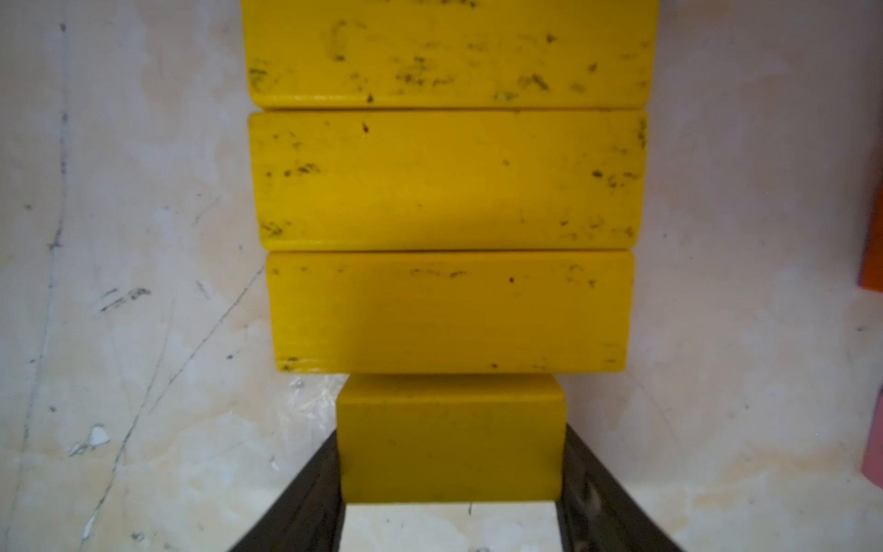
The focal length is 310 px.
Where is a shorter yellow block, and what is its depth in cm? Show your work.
Position in the image: (437, 438)
Edges: (337, 438), (564, 438)
Size in the image = 564 − 337 = 227 px
Real size ≈ 6.1 cm
Distance = focal length × real size ÷ size in the image = 310 × 6.1 ÷ 227 = 8.3 cm
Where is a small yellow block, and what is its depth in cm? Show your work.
Position in the image: (332, 52)
Edges: (245, 53), (652, 53)
Size in the image = 652 − 245 = 407 px
Real size ≈ 9.0 cm
Distance = focal length × real size ÷ size in the image = 310 × 9.0 ÷ 407 = 6.9 cm
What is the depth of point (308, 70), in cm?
6.9
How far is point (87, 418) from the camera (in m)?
0.10
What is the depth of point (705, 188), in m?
0.09
